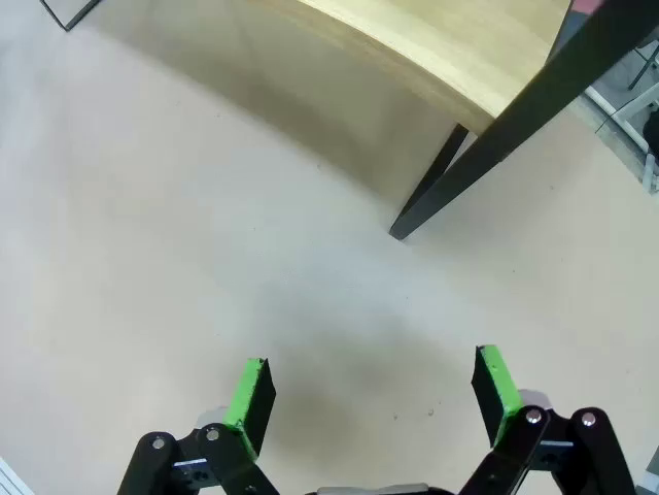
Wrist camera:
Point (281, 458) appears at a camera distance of 9.0 in.
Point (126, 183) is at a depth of 9.9 in.
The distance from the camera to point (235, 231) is 9.8 in.
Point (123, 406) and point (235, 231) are 6.0 in apart.
